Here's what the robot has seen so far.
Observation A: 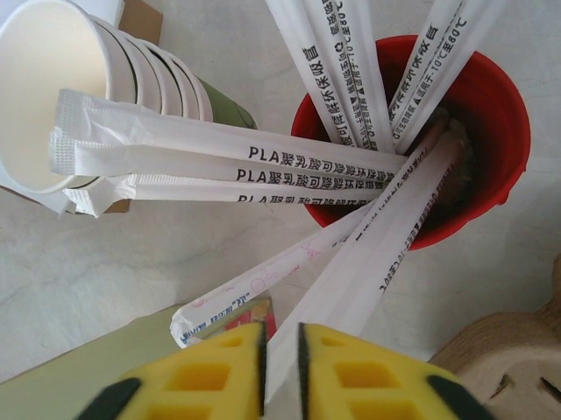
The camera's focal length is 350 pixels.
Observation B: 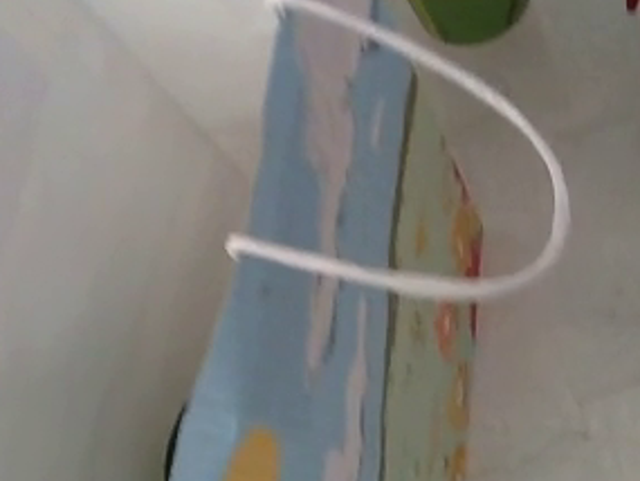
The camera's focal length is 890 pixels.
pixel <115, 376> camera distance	0.359 metres
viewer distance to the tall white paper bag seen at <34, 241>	0.317 metres
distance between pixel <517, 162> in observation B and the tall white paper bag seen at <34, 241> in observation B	0.279 metres
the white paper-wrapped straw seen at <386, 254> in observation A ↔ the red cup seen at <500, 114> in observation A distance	0.080 metres
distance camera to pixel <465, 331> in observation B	0.438 metres
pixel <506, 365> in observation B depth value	0.448 metres
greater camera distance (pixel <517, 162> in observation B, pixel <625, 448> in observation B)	Pixel <517, 162> in observation B
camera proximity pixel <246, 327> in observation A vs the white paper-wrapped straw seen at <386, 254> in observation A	Pixel <246, 327> in observation A
